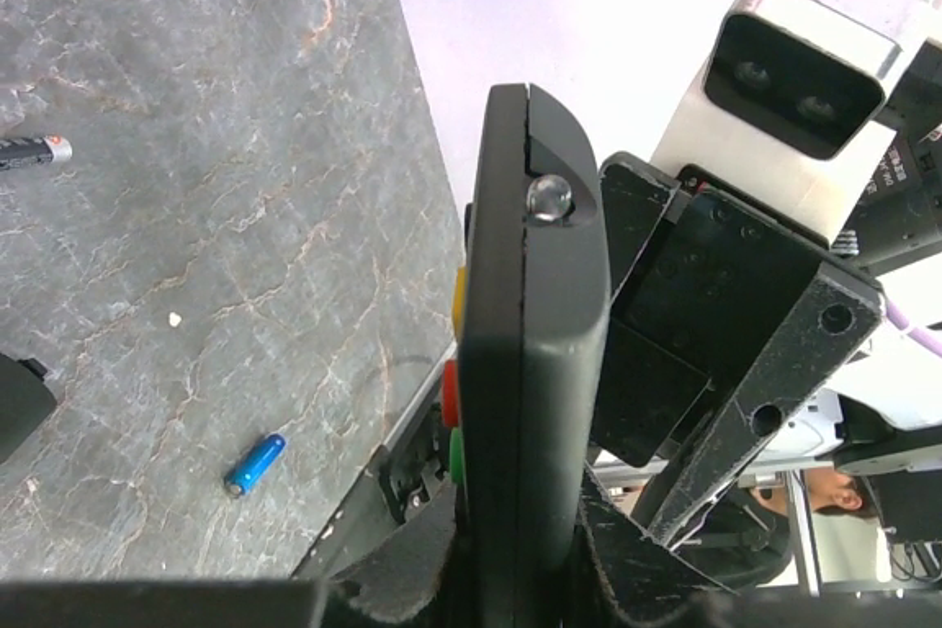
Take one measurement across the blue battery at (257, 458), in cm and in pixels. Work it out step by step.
True size: about 4.1 cm
Edges: (229, 493), (278, 434)
Size in pixels = sqrt((278 - 229)^2 + (493 - 434)^2) = 77 px
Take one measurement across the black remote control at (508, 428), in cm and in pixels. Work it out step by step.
True size: about 1.3 cm
Edges: (461, 424), (588, 435)
Size in pixels = sqrt((588 - 461)^2 + (435 - 424)^2) = 127 px
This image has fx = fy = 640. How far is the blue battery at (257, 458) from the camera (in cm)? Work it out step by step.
Distance from the camera = focal length * true size / size in pixels = 640 * 4.1 / 77 = 34.1 cm
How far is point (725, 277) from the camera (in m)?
0.18
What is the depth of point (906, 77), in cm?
14.6
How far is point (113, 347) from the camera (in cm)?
26.0
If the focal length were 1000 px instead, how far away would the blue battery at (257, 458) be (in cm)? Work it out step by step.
Distance from the camera = focal length * true size / size in pixels = 1000 * 4.1 / 77 = 53.2 cm
